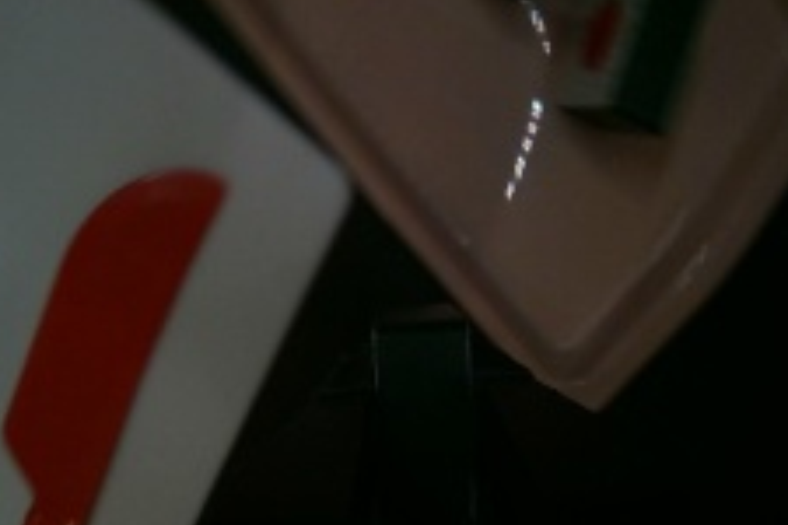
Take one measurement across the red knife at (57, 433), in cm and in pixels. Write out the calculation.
True span ≈ 4.2 cm
Edge pixels: (9, 414), (110, 454)
Span in pixels = √((110 − 9)² + (454 − 414)²) = 109 px
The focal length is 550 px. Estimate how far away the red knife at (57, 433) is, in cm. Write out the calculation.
Depth = focal length × true span / span in pixels = 550 × 4.2 / 109 = 21.2 cm
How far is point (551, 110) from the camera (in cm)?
19.4
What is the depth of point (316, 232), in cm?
19.7
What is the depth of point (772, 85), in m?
0.19
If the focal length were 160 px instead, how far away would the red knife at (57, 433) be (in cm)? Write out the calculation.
Depth = focal length × true span / span in pixels = 160 × 4.2 / 109 = 6.2 cm
